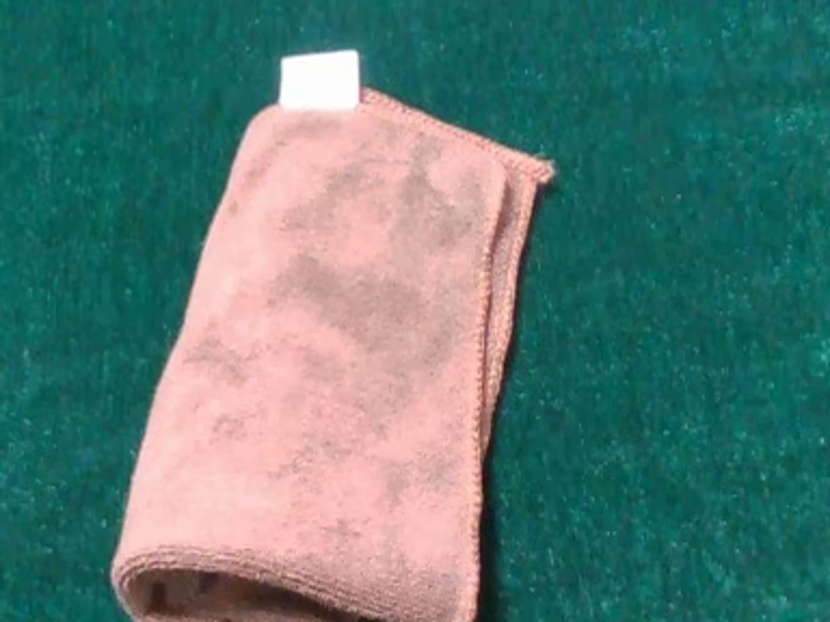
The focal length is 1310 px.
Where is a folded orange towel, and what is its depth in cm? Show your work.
Pixel: (338, 370)
Opposite edges: (180, 330), (497, 401)
Size in pixels = √((497 - 180)² + (401 - 330)²) = 325 px
Actual size ≈ 9.6 cm
Distance = focal length · actual size / size in pixels = 1310 · 9.6 / 325 = 38.7 cm
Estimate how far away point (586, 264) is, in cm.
42.6
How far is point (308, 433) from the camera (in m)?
0.36
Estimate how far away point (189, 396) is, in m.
0.37
